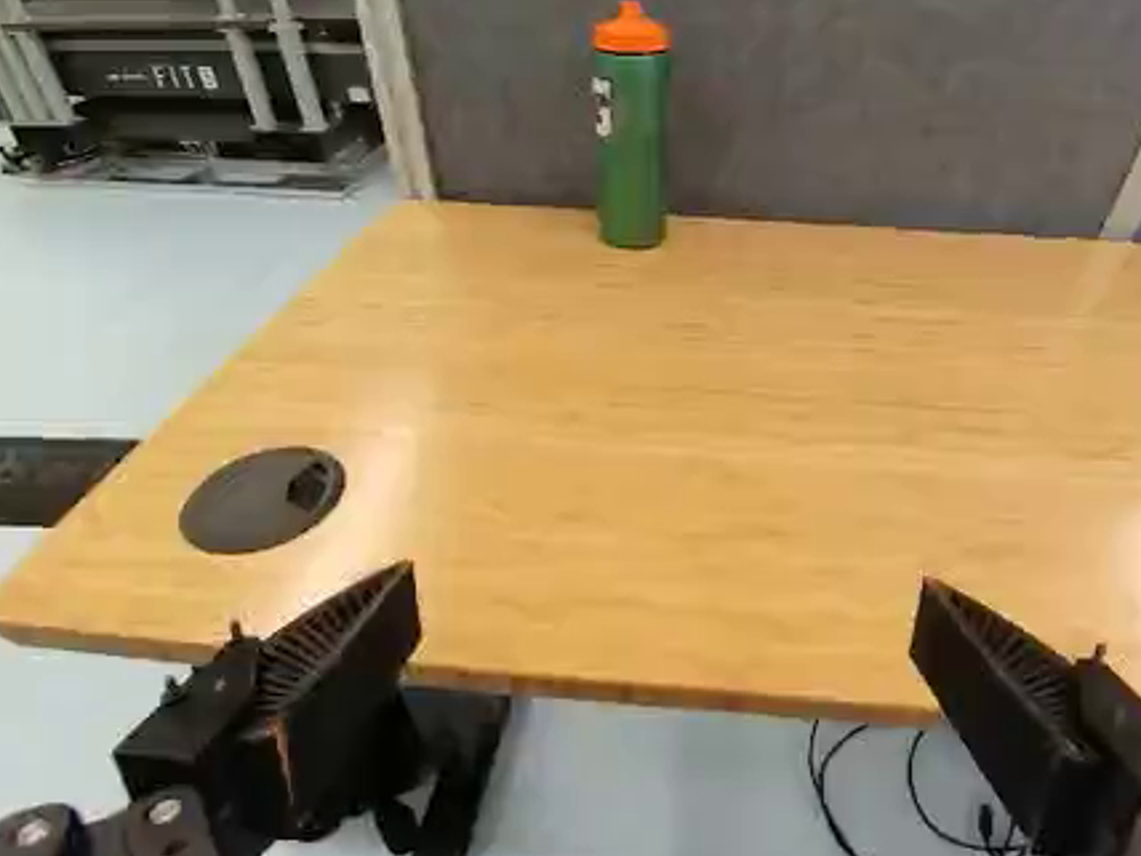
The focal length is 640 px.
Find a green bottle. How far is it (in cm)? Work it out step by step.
Location: (630, 84)
Edges: (595, 124), (662, 124)
Span in the image = 662 − 595 = 67 px
Actual span ≈ 6.5 cm
Distance from the camera = focal length × actual span ÷ span in the image = 640 × 6.5 ÷ 67 = 62.1 cm
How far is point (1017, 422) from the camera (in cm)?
48.2
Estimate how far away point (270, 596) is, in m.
0.345
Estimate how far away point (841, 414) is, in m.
0.484
